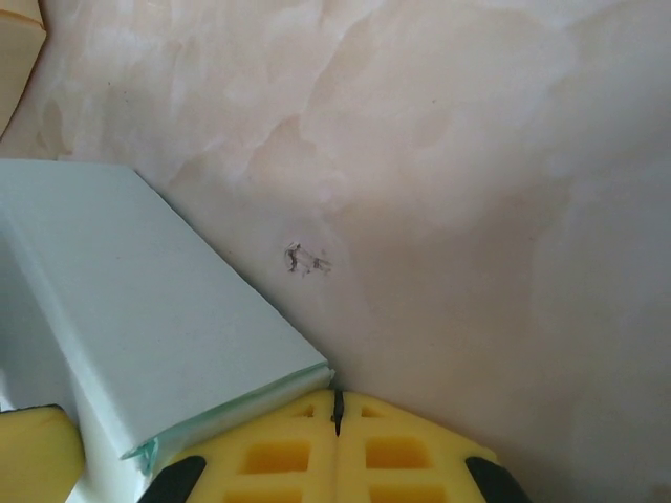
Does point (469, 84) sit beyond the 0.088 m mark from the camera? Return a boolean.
false
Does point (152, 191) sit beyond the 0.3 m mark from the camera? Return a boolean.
false
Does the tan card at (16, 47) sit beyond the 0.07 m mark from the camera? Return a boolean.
true
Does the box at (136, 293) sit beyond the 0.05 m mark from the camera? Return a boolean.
true
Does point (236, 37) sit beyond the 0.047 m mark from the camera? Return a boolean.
true
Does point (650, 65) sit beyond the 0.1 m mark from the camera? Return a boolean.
false
